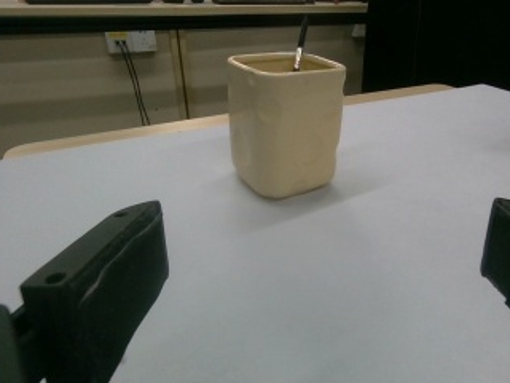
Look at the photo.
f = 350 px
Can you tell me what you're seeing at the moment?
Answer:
I see a cream, square-sided cup with a thin dark-handled item in it, standing on a pale tabletop between my dark gripper fingers.
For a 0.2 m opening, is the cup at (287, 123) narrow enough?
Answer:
Yes
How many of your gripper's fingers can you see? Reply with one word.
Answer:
Two
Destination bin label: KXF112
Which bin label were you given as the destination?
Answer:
KXF112
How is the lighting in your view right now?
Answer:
Rather dim and dull
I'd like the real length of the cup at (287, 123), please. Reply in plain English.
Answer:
I make the cup at (287, 123) about 0.135 m.
